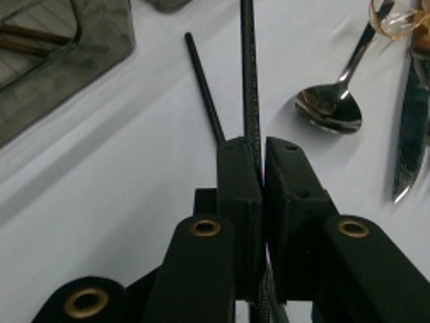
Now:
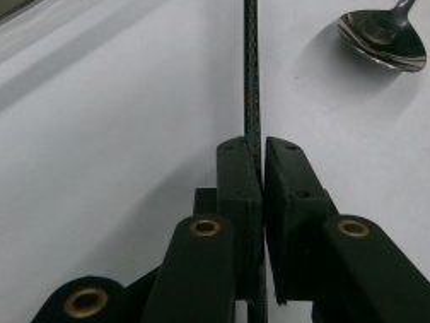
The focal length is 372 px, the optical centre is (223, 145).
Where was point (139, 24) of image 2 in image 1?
[147, 110]
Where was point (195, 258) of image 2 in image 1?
on the gripper
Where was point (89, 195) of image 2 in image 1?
[123, 244]
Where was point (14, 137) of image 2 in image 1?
[63, 204]
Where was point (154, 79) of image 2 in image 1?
[163, 151]
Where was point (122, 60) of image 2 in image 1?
[137, 139]
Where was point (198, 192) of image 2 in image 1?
on the gripper
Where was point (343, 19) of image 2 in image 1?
[299, 96]
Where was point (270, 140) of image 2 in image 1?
on the gripper
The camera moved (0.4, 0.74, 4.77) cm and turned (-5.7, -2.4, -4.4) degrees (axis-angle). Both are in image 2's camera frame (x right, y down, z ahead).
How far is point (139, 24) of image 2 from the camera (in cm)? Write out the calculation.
Match in image 1: (147, 110)
Lens distortion: small
Without the rotation = (147, 110) rotated by (5.7, 2.4, 4.4) degrees = (166, 67)
Disparity in y = 67 - 24 = 43 px
Pixels from centre = 67 - 145 = -78 px
Depth = (focal length · move down - pixels from centre · move ahead) / disparity = (372 · 0.74 - (-78) · 4.77) / 43 = (275.28 - (-372.06)) / 43 = 647.34 / 43 = 15.1 cm
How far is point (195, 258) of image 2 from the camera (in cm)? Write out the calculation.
Match in image 1: it moves with the camera, so can't triangulate
Depth ≈ 6.1 cm
